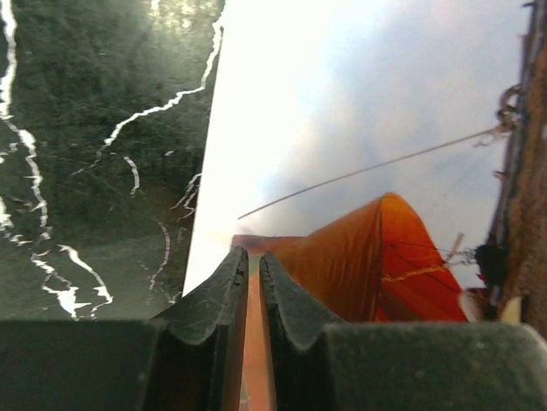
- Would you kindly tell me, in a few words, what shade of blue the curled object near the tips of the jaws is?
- It's orange, not blue
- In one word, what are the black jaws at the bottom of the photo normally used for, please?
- Gripping
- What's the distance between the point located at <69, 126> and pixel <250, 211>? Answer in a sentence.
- The vector from the point located at <69, 126> to pixel <250, 211> has a length of 78 mm.
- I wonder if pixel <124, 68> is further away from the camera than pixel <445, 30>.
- no
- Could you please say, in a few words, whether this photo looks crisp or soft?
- Soft and slightly blurry
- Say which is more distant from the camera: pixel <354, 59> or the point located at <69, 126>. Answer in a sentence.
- Of pixel <354, 59> and the point located at <69, 126>, the more distant from the viewpoint is pixel <354, 59>.
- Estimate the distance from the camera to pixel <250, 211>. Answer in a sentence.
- The distance from the camera to pixel <250, 211> is 158 mm.
